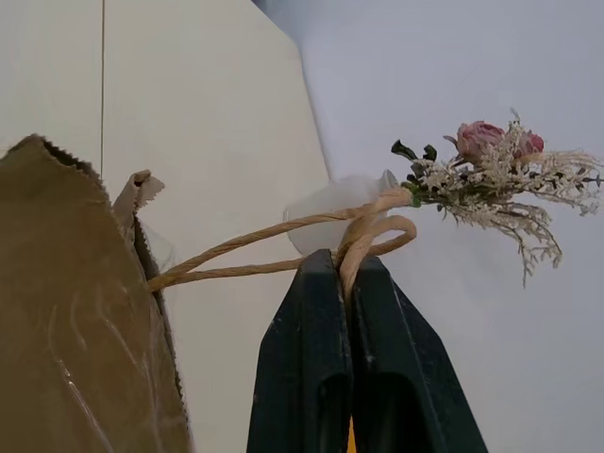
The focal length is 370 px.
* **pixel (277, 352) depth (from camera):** 6.5 centimeters
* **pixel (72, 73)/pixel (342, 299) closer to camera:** pixel (342, 299)
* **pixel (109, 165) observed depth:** 29.4 centimeters
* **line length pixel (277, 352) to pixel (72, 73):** 32.8 centimeters
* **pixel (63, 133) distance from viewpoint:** 27.2 centimeters
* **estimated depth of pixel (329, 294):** 7.2 centimeters
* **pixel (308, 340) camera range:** 6.4 centimeters
